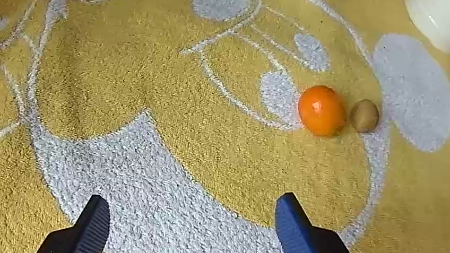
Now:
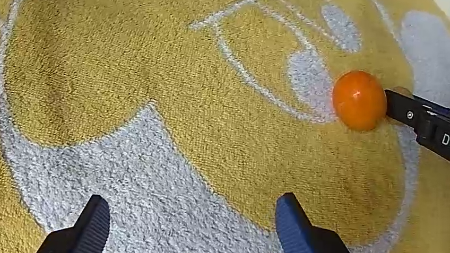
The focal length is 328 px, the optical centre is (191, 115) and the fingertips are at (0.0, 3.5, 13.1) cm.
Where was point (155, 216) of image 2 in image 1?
[145, 194]
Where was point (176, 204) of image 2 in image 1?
[162, 187]
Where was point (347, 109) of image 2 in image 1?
[308, 117]
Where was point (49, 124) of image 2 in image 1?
[68, 123]
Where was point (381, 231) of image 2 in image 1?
[345, 224]
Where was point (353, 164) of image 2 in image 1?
[317, 165]
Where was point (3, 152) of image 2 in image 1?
[31, 141]
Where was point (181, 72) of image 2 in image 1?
[172, 88]
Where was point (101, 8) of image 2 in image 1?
[111, 37]
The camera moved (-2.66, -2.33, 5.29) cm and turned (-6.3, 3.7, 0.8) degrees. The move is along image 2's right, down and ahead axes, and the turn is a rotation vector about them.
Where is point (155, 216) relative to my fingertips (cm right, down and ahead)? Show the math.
Same point in image 1: (145, 194)
Lens distortion: small
Without the rotation = (145, 194) rotated by (6.3, -3.7, -0.8) degrees = (125, 158)
Shift in y = 158 - 216 = -58 px
Pixels from centre = 158 - 115 = 43 px
Depth = (focal length * move down - pixels from centre * move ahead) / shift = (328 * (-2.33) - 43 * 5.29) / (-58) = (-764.24 - 227.47) / (-58) = -991.71 / (-58) = 17.1 cm
Right of the camera: about -2.0 cm
Down from the camera: about 5.4 cm
From the fingertips = (right, down, depth) - fingertips = (-2.0, 5.4, 17.1) - (0.0, 3.5, 13.1) = (-2.0, 1.9, 4.0) cm
Would the fingertips close on that exact spot? no
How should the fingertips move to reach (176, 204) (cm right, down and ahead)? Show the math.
Same point in image 1: (162, 187)
Lens distortion: small
Without the rotation = (162, 187) rotated by (6.3, -3.7, -0.8) degrees = (142, 151)
Shift in y = 151 - 204 = -53 px
Pixels from centre = 151 - 115 = 36 px
Depth = (focal length * move down - pixels from centre * move ahead) / shift = (328 * (-2.33) - 36 * 5.29) / (-53) = (-764.24 - 190.44) / (-53) = -954.68 / (-53) = 18.0 cm
Right of the camera = (x - centre x) * depth / focal length = (176 - 191) * 18.0 / 328 = -0.8 cm
Down from the camera = (y - centre y) * depth / focal length = (204 - 115) * 18.0 / 328 = 4.9 cm
From the fingertips = (right, down, depth) - fingertips = (-0.8, 4.9, 18.0) - (0.0, 3.5, 13.1) = (-0.8, 1.4, 4.9) cm
Would the fingertips close on that exact spot? no
